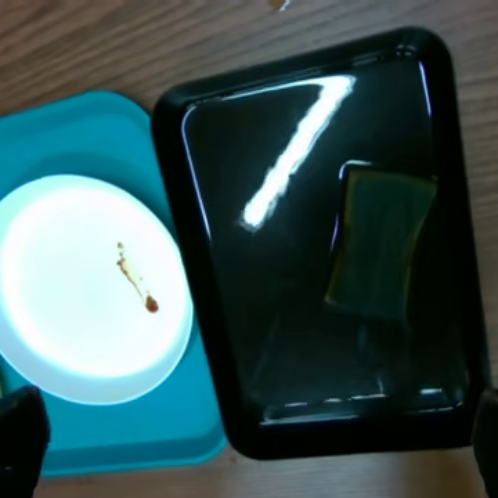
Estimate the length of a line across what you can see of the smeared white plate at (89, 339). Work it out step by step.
Physical size: about 19.0 cm
Edges: (51, 176), (110, 403)
Apparent size = sqrt((110 - 51)^2 + (403 - 176)^2) = 235 px
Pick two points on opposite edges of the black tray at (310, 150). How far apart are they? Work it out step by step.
Physical size: about 28.3 cm
Edges: (297, 56), (346, 453)
Apparent size = sqrt((346 - 297)^2 + (453 - 56)^2) = 400 px
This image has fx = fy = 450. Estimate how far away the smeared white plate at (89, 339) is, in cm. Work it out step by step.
Distance from the camera = focal length * physical size / apparent size = 450 * 19.0 / 235 = 36.4 cm
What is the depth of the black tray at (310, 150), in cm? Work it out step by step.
Distance from the camera = focal length * physical size / apparent size = 450 * 28.3 / 400 = 31.8 cm
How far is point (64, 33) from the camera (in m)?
0.33
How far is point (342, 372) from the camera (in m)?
0.34
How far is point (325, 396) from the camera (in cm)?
35.0
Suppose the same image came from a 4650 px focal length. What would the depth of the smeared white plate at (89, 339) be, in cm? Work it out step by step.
Distance from the camera = focal length * physical size / apparent size = 4650 * 19.0 / 235 = 376.0 cm
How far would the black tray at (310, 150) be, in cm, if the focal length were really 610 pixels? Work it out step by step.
Distance from the camera = focal length * physical size / apparent size = 610 * 28.3 / 400 = 43.2 cm
